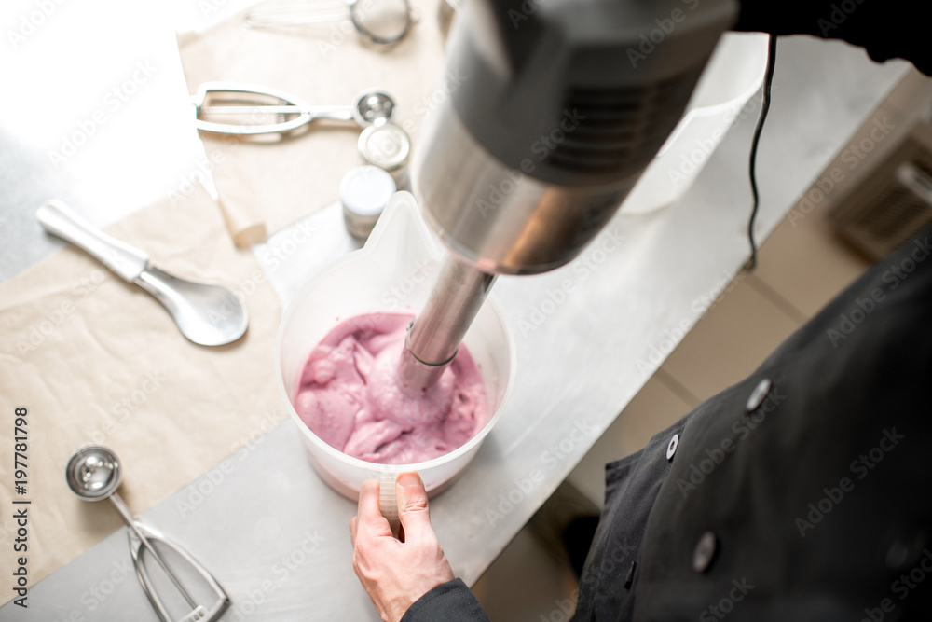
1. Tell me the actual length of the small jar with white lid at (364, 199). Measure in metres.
0.076 m
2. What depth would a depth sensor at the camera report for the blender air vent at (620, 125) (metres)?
0.388 m
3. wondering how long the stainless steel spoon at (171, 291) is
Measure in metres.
0.242 m
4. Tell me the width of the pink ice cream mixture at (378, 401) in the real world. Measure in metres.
0.179 m
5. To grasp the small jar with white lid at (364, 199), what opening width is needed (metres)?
0.050 m
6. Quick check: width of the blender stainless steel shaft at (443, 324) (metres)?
0.035 m
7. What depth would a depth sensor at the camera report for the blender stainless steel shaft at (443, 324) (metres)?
0.593 m
